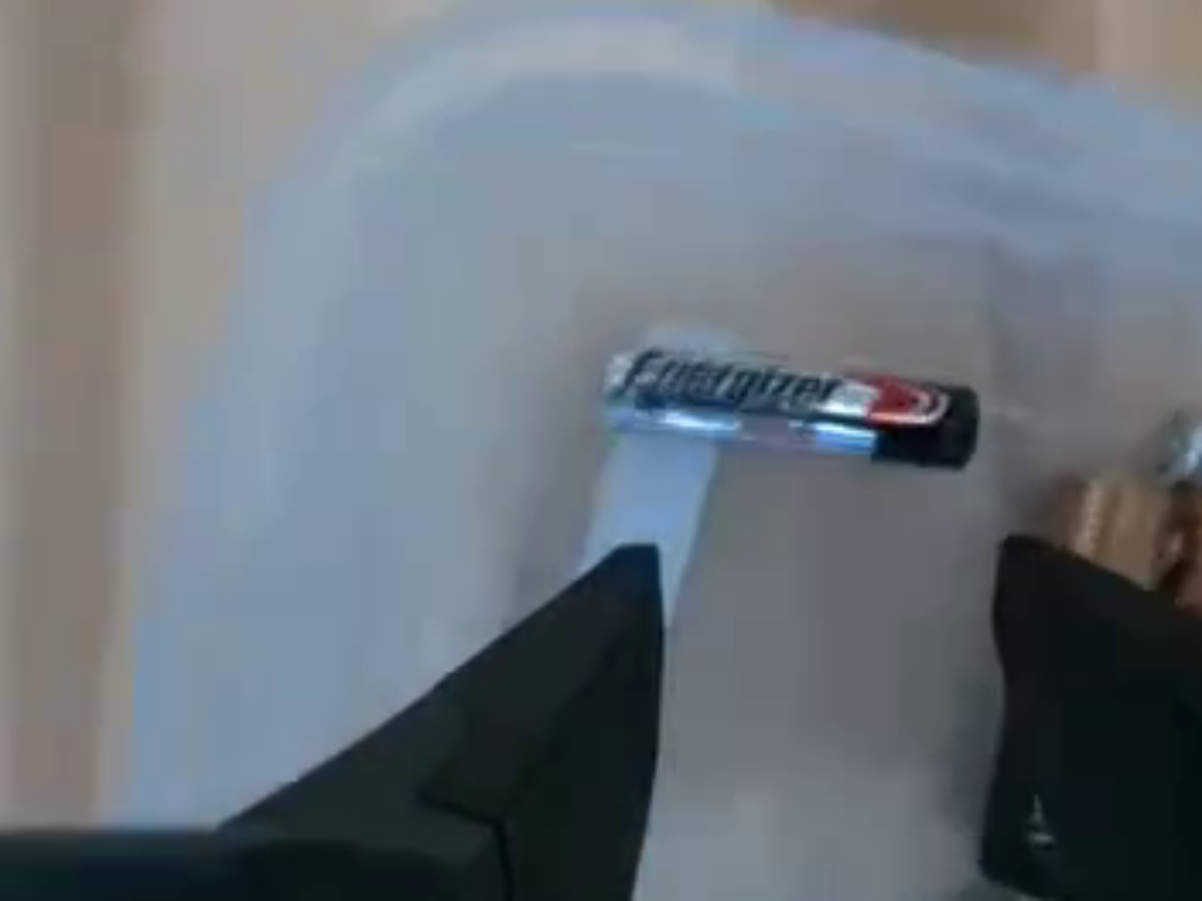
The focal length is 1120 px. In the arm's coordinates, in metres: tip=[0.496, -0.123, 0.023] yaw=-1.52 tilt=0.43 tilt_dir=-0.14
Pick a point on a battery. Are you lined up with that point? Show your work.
Battery: pixel (787, 404)
Going straight down, the gripper lands at: (799, 580)
Gap right in the image ≈ -0.003 m
Gap up in the image ≈ 0.021 m
Image right, in the arm's axes = (cos(yaw), sin(yaw)) = (cos(-1.52), sin(-1.52)) = (0.051, -0.999)
Image up, in the arm's axes = (-sin(yaw), cos(yaw)) = (0.999, 0.051)
Move = gap right * image right + gap up * image up = -0.003 * (0.051, -0.999) + 0.021 * (0.999, 0.051) = (0.021, 0.004) m
Target = tip + move = (0.496, -0.123) + (0.021, 0.004) = (0.517, -0.119) m
Length of the move = sqrt(0.021^2 + 0.004^2) = 0.021 m
Lined up (within 0.02 m)? 0.021 >= 0.02, so no
